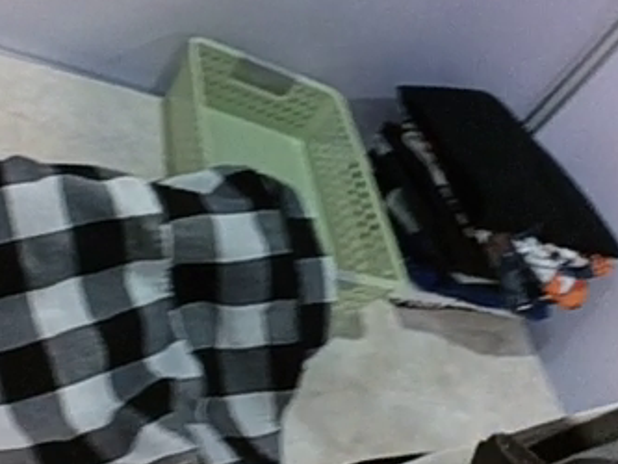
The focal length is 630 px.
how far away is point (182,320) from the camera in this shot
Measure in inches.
19.5 in
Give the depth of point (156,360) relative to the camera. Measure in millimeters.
472 mm
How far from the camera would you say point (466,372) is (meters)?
0.724 m
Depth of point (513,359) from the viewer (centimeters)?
80.0 cm
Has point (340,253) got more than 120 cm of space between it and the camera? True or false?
False
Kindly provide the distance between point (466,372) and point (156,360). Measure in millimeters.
399 mm
